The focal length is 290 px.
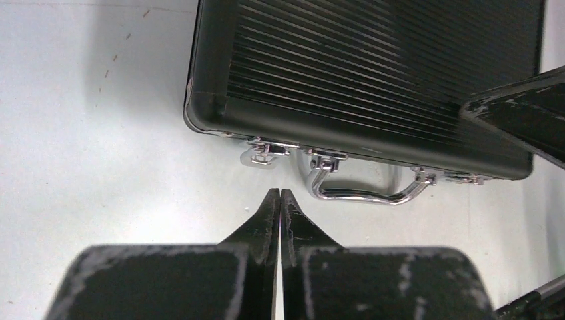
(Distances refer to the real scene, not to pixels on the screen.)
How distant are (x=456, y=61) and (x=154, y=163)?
225mm

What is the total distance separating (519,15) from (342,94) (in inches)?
7.97

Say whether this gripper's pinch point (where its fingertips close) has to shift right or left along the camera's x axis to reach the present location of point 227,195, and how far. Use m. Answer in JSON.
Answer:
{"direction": "left", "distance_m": 0.038}

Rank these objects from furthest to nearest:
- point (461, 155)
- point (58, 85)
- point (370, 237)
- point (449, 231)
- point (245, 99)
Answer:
point (449, 231), point (370, 237), point (461, 155), point (58, 85), point (245, 99)

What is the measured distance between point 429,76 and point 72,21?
0.226 metres

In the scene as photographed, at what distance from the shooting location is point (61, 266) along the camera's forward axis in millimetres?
162

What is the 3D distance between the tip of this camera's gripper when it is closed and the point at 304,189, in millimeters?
81

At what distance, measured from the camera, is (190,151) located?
0.192m

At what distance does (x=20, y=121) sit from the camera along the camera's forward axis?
0.154 metres

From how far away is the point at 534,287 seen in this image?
0.372m

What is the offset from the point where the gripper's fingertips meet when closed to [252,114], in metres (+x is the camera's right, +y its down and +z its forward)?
(-0.013, -0.040, -0.008)

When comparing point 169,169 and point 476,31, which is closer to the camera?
point 169,169

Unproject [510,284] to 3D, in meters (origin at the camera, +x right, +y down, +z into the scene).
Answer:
(0.278, 0.152, 0.349)

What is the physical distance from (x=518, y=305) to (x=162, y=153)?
1.465 ft

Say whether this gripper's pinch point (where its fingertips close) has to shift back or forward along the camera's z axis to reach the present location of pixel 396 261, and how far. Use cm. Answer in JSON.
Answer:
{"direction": "back", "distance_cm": 11.7}

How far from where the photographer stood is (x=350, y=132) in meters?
0.166

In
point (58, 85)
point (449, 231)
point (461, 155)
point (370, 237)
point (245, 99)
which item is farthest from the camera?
point (449, 231)

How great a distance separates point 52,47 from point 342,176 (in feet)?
0.696

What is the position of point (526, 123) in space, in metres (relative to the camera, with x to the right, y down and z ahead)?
(0.155, -0.024, 0.182)

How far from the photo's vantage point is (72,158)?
6.46 inches

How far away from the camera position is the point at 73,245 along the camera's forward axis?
164 millimetres

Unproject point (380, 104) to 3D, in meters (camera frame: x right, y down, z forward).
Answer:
(0.060, -0.035, 0.177)

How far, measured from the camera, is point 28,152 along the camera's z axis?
15.6 cm

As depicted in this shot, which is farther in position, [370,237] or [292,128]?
[370,237]

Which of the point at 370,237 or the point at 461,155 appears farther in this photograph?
the point at 370,237

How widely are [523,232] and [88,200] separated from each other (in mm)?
468

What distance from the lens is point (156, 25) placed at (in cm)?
18.2
